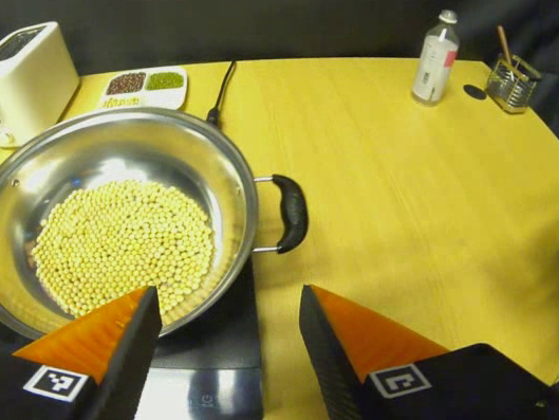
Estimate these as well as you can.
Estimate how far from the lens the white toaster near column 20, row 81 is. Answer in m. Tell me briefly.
Depth: 0.348 m.
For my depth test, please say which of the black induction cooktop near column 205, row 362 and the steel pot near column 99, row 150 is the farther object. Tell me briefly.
It's the steel pot.
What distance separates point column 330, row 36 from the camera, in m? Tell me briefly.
I'd estimate 0.551 m.
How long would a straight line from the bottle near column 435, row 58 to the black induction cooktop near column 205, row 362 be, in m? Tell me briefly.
About 0.542 m.
